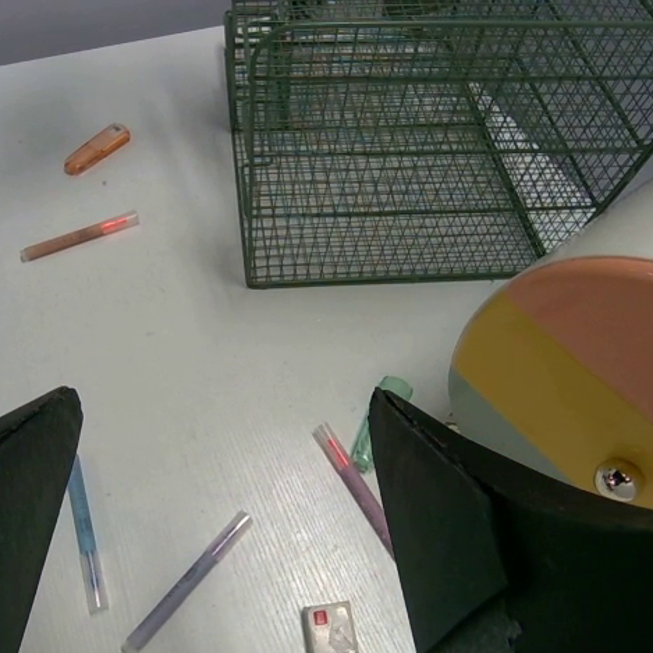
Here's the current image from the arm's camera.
the chrome knob at (618, 479) left-right relation to gripper - Right
forward gap from the gripper tips along the gripper's axis to the chrome knob at (618, 479) - 4 centimetres
